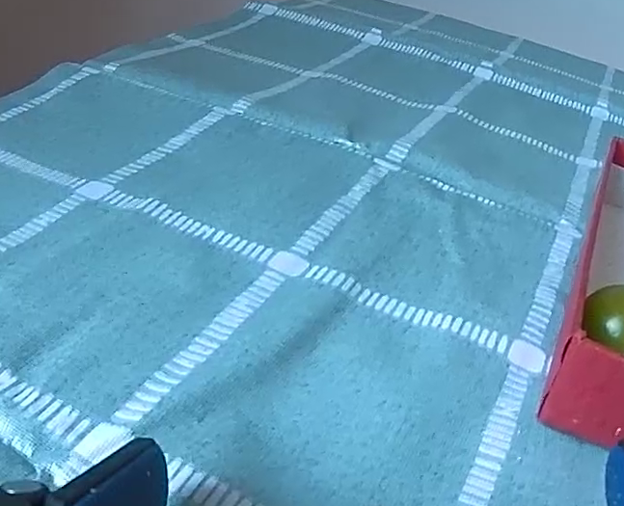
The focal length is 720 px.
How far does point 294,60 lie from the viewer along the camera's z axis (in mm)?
470

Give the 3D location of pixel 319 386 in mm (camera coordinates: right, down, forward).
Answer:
(2, 39, 211)

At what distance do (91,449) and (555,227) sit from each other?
233mm

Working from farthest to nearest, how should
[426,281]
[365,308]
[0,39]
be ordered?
[0,39], [426,281], [365,308]

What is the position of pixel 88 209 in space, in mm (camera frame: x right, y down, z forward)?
(-89, -17, 275)

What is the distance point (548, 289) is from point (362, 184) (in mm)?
98

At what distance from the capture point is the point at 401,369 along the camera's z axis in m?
0.221

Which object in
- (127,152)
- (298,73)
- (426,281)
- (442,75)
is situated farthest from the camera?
(442,75)

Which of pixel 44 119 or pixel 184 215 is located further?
pixel 44 119

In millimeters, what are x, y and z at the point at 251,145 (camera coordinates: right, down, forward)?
(-29, -51, 340)

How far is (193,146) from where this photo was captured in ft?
1.089

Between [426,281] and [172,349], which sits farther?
[426,281]

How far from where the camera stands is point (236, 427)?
0.191 m

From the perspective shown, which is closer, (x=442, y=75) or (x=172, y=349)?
(x=172, y=349)

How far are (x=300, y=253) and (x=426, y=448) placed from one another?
0.326 feet

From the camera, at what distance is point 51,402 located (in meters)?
0.185

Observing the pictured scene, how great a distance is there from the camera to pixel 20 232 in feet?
0.832

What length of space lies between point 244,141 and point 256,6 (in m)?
0.270

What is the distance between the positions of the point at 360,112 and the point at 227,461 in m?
0.265

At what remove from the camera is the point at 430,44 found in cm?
54.0

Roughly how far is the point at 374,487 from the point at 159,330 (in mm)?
83

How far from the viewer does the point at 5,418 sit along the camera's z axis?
0.177m

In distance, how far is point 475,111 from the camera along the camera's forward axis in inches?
17.25
